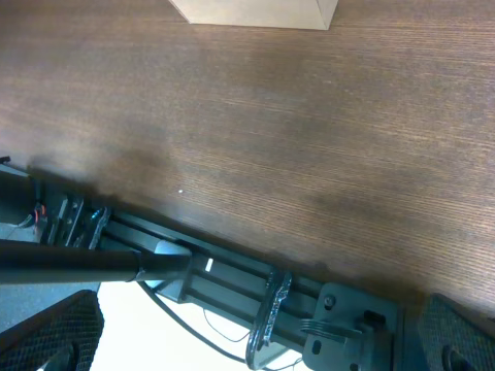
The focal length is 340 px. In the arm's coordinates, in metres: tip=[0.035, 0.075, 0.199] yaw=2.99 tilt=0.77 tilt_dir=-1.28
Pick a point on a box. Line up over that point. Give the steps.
Box: at (210, 15)
Going straight down, the gripper lands at: (357, 283)
Error right in the picture ≈ -0.150 m
Error up in the picture ≈ 0.305 m
Picture right, in the arm's axes = (cos(yaw), sin(yaw)) = (cos(2.99), sin(2.99)) = (-0.989, 0.151)
Picture up, in the arm's axes = (-sin(yaw), cos(yaw)) = (-0.151, -0.989)
Move = error right × picture right + error up × picture up = -0.150 × (-0.989, 0.151) + 0.305 × (-0.151, -0.989) = (0.102, -0.324) m
Goal = tip + move = (0.035, 0.075) + (0.102, -0.324) = (0.137, -0.249) m
Distance to move = √(0.102² + (-0.324)²) = 0.340 m
Lined up to begin with (within 0.02 m)? 0.340 ≥ 0.02, so no
